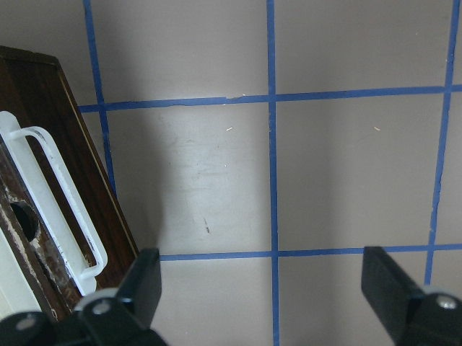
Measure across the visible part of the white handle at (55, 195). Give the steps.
True size ≈ 16.3 cm
Endpoints: (22, 128), (95, 275)
Size in pixels = √((95 - 22)² + (275 - 128)²) = 164 px
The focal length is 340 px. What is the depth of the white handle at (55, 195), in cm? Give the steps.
Depth = focal length × true size / size in pixels = 340 × 16.3 / 164 = 33.8 cm
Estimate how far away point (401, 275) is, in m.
0.115
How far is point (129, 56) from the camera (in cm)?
45.2
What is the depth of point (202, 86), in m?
0.460
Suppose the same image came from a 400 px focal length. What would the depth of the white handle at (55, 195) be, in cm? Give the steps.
Depth = focal length × true size / size in pixels = 400 × 16.3 / 164 = 39.8 cm
